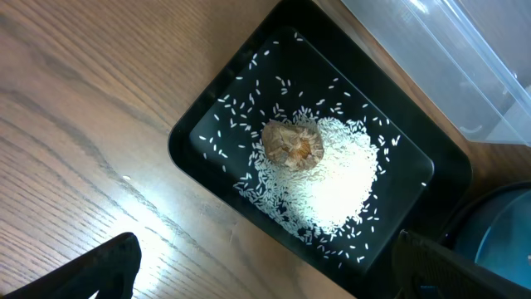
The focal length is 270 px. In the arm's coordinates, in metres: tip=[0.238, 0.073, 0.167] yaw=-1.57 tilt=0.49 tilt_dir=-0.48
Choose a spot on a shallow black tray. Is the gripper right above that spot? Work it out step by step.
Shallow black tray: at (426, 157)
Going straight down, the gripper lands at: (224, 180)
Gap right in the picture ≈ 0.236 m
Gap up in the picture ≈ 0.021 m
Picture right, in the arm's axes = (cos(yaw), sin(yaw)) = (cos(-1.57), sin(-1.57)) = (0.001, -1.000)
Picture up, in the arm's axes = (-sin(yaw), cos(yaw)) = (1.000, 0.001)
Move = gap right · picture right + gap up · picture up = 0.236 · (0.001, -1.000) + 0.021 · (1.000, 0.001) = (0.021, -0.236) m
Goal = tip + move = (0.238, 0.073) + (0.021, -0.236) = (0.259, -0.163) m
Length of the move = √(0.021² + (-0.236)²) = 0.237 m
Lined up (within 0.02 m)? 0.237 ≥ 0.02, so no
